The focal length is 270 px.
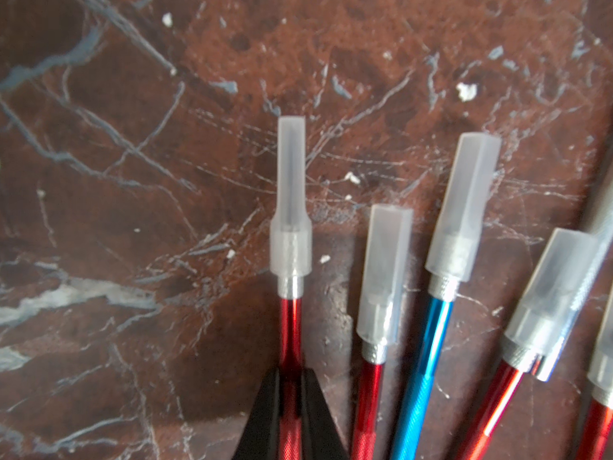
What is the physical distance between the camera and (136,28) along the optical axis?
0.07 meters

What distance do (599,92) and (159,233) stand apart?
14.5 centimetres

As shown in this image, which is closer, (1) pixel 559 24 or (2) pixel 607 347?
(1) pixel 559 24

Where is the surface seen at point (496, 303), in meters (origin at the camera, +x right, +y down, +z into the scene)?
(0.070, 0.025, 0.104)

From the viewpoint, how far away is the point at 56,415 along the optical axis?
0.282 ft

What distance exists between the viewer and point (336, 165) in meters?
0.08

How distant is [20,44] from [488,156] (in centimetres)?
12.8

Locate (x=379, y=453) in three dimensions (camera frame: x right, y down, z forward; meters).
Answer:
(0.029, 0.085, 0.111)

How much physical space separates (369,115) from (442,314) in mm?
64

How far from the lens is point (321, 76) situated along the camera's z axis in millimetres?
77

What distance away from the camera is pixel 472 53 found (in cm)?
8.3

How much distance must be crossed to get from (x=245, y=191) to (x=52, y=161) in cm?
5.4

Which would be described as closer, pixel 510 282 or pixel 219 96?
pixel 219 96

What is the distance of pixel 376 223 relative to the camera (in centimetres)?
8.2

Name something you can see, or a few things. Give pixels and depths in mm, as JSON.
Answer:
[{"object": "end red knife", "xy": [290, 331], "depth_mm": 86}]

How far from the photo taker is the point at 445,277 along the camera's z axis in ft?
0.28

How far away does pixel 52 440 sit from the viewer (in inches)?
3.45
